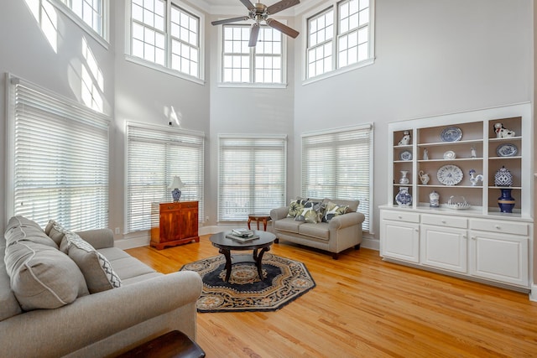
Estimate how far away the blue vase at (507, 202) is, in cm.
327.9
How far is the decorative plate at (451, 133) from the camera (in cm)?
380.9
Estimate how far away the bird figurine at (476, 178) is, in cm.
361.7
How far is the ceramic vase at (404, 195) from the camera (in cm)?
410.9
